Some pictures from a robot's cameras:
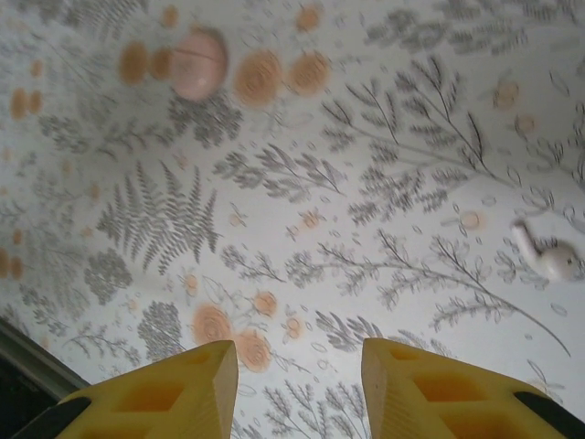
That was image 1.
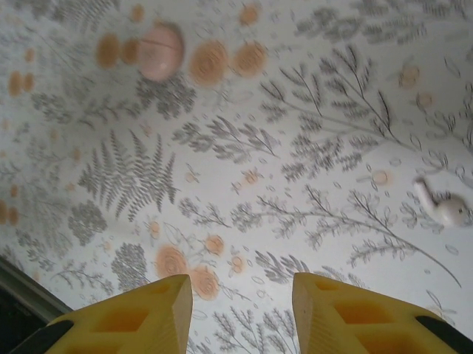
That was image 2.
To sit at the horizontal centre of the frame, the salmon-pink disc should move right.
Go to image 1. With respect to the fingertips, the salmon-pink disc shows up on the left side of the frame.
